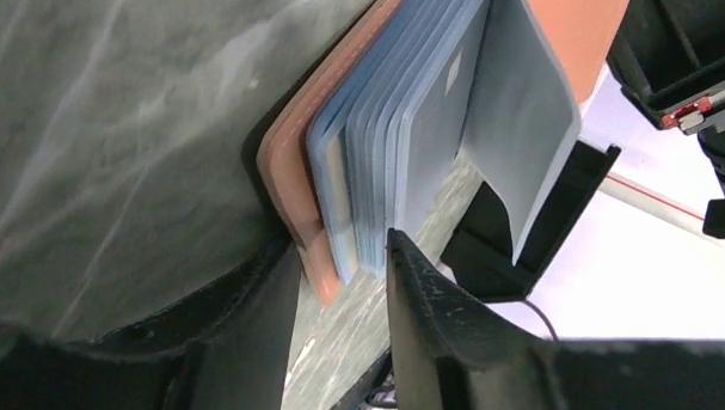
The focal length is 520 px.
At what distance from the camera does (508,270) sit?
1.401ft

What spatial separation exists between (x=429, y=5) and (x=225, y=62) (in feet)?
0.197

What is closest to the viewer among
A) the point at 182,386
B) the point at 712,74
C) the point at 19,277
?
the point at 182,386

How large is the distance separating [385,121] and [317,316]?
0.439 ft

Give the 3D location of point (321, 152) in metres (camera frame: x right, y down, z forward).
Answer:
(-0.009, -0.012, 0.115)

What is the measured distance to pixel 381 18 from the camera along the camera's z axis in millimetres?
120

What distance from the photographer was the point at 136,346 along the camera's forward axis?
0.069m

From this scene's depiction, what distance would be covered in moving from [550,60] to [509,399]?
0.112 m

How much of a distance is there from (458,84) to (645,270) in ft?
2.413

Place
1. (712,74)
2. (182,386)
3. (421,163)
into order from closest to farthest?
(182,386) → (421,163) → (712,74)

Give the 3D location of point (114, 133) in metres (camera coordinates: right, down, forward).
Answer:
(-0.037, -0.011, 0.075)

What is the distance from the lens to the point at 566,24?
0.177 metres

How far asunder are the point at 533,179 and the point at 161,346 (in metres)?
0.116

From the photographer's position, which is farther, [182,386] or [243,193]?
[243,193]

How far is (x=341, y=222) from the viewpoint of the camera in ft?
0.460

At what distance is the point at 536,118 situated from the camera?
0.142m

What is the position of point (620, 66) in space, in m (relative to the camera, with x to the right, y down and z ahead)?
(0.117, -0.063, 0.231)

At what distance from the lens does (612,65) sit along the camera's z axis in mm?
238

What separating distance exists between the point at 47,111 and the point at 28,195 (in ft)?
0.041

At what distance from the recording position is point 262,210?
5.07 inches

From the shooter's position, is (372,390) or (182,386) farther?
(372,390)

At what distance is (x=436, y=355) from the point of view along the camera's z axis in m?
0.065
